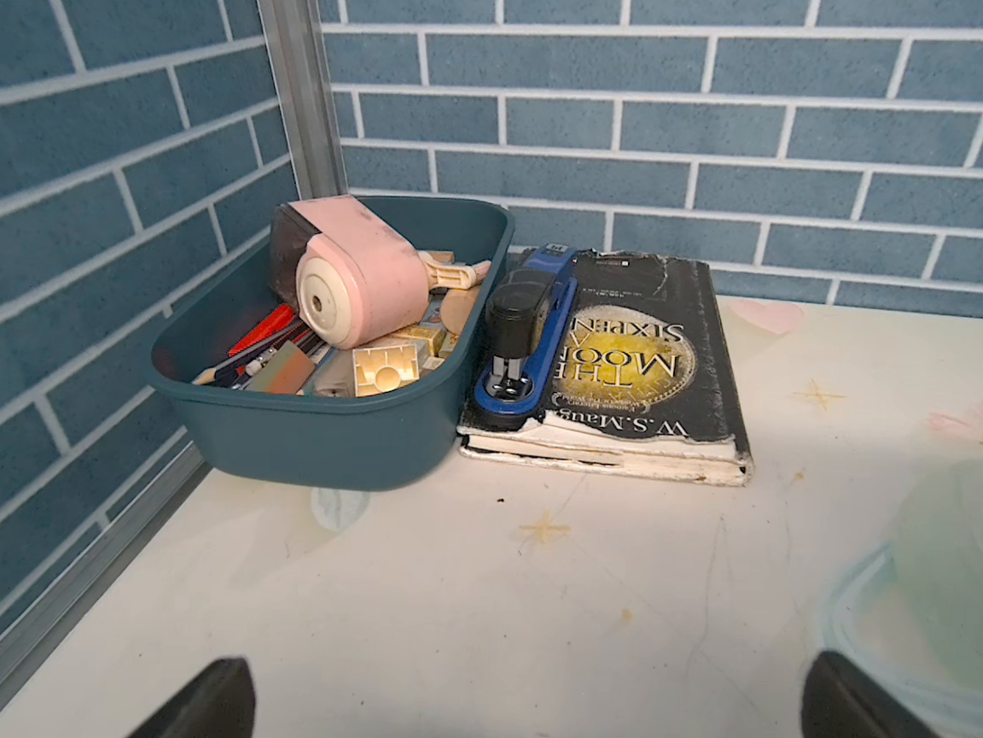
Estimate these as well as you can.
How far is the blue tray seen at 336,430 laterally from where the fingertips are? A rough figure will do. Tell me briefly. Maybe 8 centimeters left.
Whether the book seen at 646,356 is to the gripper's right. True or false? True
If the gripper moves 8.2 centimeters in the direction it points, is it still short of the blue tray seen at 336,430, or not? True or false? True
